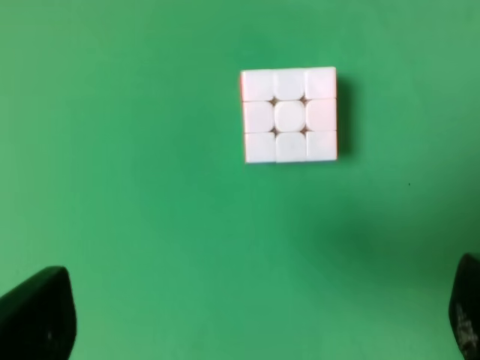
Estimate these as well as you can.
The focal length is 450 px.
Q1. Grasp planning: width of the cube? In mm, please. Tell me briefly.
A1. Width-wise, the cube comes in at 57 mm.

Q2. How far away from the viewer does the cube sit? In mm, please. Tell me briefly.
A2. The cube is at a depth of 280 mm.

